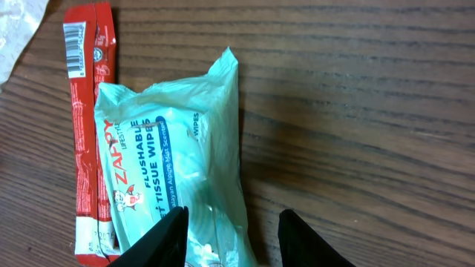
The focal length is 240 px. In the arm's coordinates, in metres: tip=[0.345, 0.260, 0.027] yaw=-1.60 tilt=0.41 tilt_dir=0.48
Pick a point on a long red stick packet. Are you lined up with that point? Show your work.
Long red stick packet: pixel (87, 26)
Spot straight below the gripper: (245, 199)
Gap right in the picture ≈ -0.093 m
Gap up in the picture ≈ 0.091 m
Picture right, in the arm's axes = (cos(yaw), sin(yaw)) = (cos(-1.60), sin(-1.60)) = (-0.029, -1.000)
Picture up, in the arm's axes = (-sin(yaw), cos(yaw)) = (1.000, -0.029)
Move = gap right * picture right + gap up * picture up = -0.093 * (-0.029, -1.000) + 0.091 * (1.000, -0.029) = (0.094, 0.090) m
New position = tip + move = (0.345, 0.260) + (0.094, 0.090) = (0.439, 0.350) m
Length of the move = sqrt(0.094^2 + 0.090^2) = 0.130 m
Lined up (within 0.02 m)? 0.130 >= 0.02, so no
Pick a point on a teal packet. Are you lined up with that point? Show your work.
Teal packet: pixel (167, 127)
Spot straight below the gripper: (245, 199)
Gap right in the picture ≈ -0.032 m
Gap up in the picture ≈ 0.036 m
Picture right, in the arm's axes = (cos(yaw), sin(yaw)) = (cos(-1.60), sin(-1.60)) = (-0.029, -1.000)
Picture up, in the arm's axes = (-sin(yaw), cos(yaw)) = (1.000, -0.029)
Move = gap right * picture right + gap up * picture up = -0.032 * (-0.029, -1.000) + 0.036 * (1.000, -0.029) = (0.037, 0.031) m
New position = tip + move = (0.345, 0.260) + (0.037, 0.031) = (0.382, 0.291) m
Length of the move = sqrt(0.037^2 + 0.031^2) = 0.048 m
Lined up (within 0.02 m)? 0.048 >= 0.02, so no
